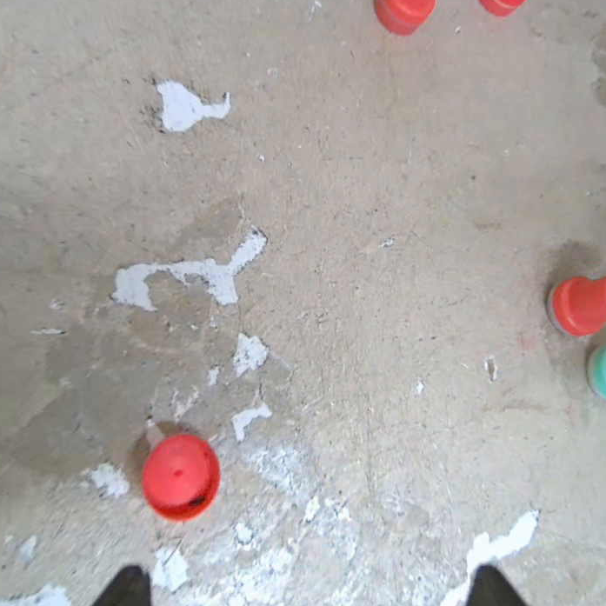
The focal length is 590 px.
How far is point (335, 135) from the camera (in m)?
0.262
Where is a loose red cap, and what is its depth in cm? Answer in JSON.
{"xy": [179, 476], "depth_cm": 20.3}
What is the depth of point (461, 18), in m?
0.308
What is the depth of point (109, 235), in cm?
21.6
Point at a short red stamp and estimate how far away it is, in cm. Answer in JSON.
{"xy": [592, 303], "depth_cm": 25.9}
